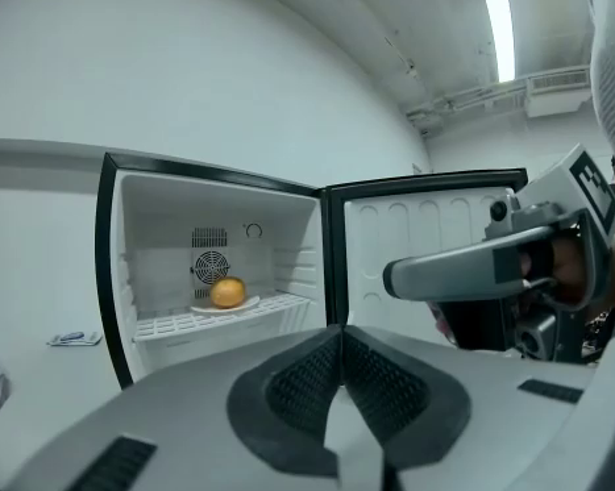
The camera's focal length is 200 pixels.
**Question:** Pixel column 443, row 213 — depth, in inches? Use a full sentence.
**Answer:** The distance from the camera to pixel column 443, row 213 is 12.4 in.

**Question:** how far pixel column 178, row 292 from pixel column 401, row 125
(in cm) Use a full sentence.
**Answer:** The estimated distance from pixel column 401, row 125 to pixel column 178, row 292 is 307.6 cm.

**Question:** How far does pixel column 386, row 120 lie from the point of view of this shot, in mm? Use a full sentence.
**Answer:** In this image, the depth of pixel column 386, row 120 is roughly 2046 mm.

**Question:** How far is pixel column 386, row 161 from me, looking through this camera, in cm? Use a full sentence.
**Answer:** Pixel column 386, row 161 appears at a camera distance of 194.2 cm.

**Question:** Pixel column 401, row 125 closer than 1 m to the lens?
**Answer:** no

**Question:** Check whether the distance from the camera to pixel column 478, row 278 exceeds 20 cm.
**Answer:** no

